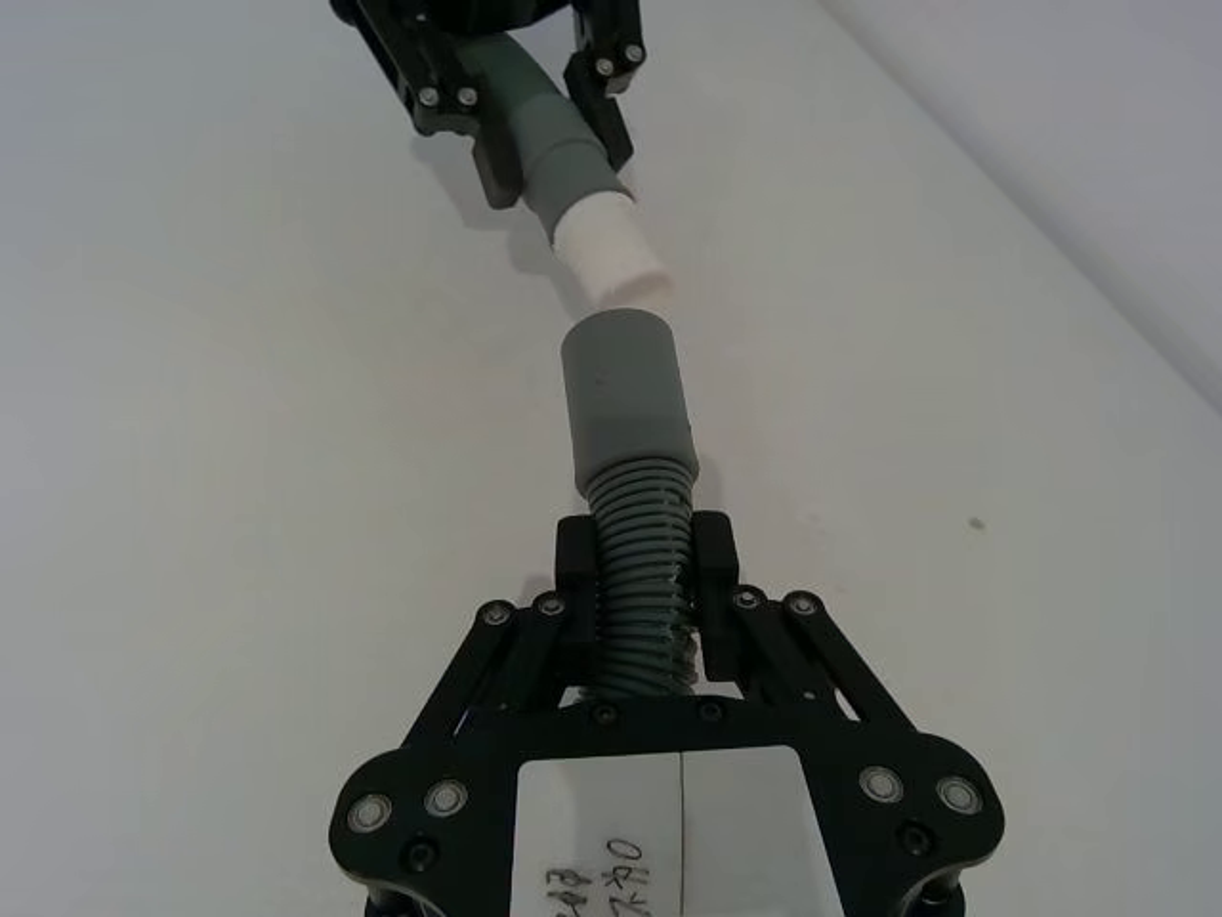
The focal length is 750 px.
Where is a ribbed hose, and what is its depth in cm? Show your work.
Location: (642, 495)
Edges: (603, 579), (689, 578)
Size in pixels = √((689 − 603)² + (579 − 578)²) = 86 px
True size ≈ 1.8 cm
Distance from the camera = focal length × true size ÷ size in pixels = 750 × 1.8 ÷ 86 = 15.7 cm
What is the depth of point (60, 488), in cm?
23.7
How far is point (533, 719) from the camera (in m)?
0.120
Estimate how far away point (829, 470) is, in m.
0.276
